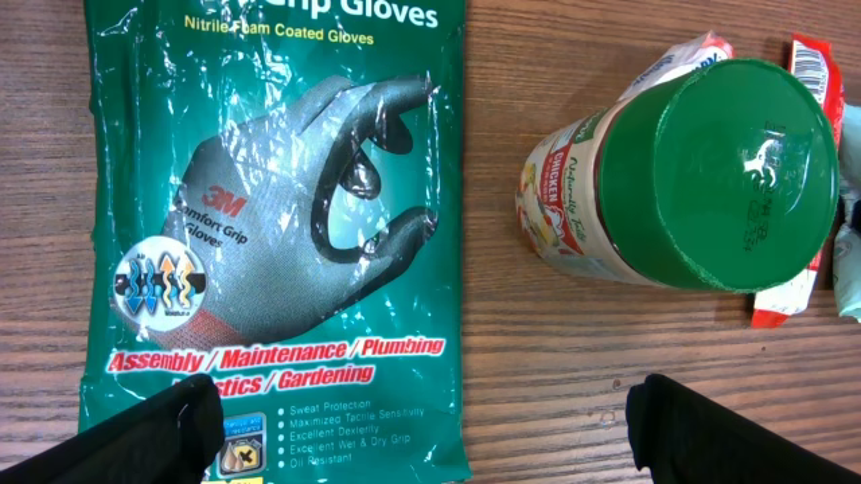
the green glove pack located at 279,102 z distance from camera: 15.5 cm.
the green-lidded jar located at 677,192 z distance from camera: 11.6 cm.
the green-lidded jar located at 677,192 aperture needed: 5.9 cm.
